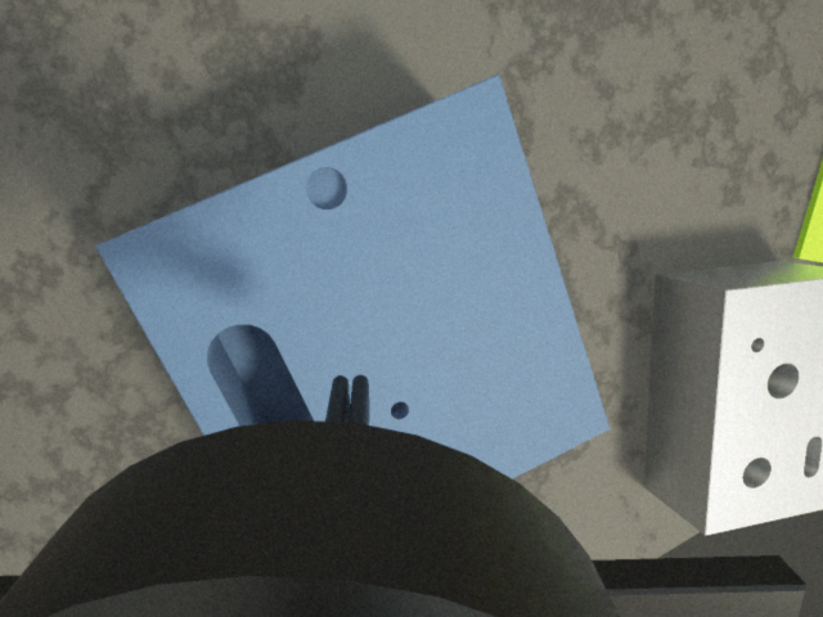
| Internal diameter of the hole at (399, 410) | 7 millimeters |
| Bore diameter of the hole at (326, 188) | 14 millimeters |
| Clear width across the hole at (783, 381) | 19 millimeters |
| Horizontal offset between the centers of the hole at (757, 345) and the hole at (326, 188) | 226 millimeters |
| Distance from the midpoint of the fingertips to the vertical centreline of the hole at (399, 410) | 40 millimeters |
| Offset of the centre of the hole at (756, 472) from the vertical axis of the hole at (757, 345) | 72 millimeters |
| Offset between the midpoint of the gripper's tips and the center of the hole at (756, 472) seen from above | 243 millimeters |
